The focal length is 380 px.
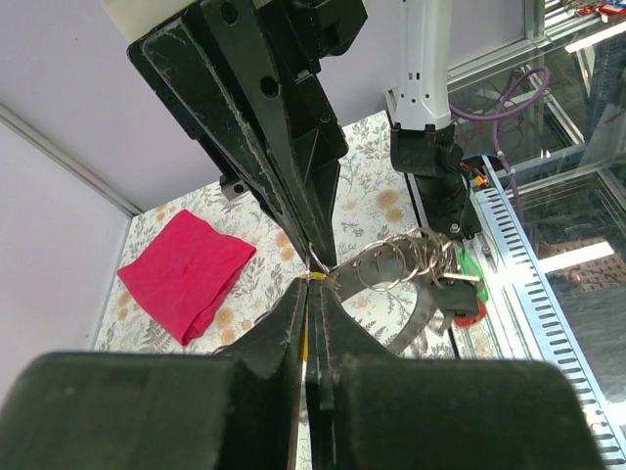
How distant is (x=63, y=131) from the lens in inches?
33.44

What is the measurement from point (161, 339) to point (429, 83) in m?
0.629

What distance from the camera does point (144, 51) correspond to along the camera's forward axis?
160 millimetres

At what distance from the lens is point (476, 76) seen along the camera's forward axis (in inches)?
29.20

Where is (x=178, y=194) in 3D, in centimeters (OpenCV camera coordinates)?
(-36.7, -12.3, 101.7)

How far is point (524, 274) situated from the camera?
1.614 ft

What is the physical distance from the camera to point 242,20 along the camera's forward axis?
0.155 meters

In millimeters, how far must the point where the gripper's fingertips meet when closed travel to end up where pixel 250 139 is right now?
68

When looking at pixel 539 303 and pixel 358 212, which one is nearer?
pixel 539 303

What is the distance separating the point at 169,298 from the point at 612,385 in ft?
2.273

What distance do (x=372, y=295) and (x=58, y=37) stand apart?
734 millimetres

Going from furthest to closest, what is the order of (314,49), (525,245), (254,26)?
(525,245) → (314,49) → (254,26)

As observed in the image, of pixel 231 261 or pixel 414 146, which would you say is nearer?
pixel 414 146

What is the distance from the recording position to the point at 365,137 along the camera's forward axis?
0.775 m

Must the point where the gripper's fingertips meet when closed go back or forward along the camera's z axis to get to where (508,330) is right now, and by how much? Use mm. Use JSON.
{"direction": "forward", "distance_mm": 316}

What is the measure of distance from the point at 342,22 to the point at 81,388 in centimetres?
30.5

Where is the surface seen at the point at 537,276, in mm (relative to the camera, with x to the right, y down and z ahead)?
(285, 47, 485)

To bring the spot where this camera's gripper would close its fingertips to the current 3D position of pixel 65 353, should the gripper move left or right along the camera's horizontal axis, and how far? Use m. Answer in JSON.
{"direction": "left", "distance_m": 0.019}

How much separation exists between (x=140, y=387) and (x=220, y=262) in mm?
721

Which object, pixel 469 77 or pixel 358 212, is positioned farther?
pixel 469 77

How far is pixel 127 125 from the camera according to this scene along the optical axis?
849mm

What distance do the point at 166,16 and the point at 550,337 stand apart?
19.19 inches

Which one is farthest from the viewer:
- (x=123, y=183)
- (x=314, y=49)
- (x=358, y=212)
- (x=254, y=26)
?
(x=123, y=183)

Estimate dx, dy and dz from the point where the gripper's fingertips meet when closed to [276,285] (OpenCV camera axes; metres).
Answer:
(-0.065, 0.061, 0.521)

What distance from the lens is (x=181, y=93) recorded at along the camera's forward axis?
164mm

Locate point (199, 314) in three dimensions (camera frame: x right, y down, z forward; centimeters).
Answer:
(-20.9, 13.4, 68.3)

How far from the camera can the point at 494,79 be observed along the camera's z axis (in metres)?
0.743
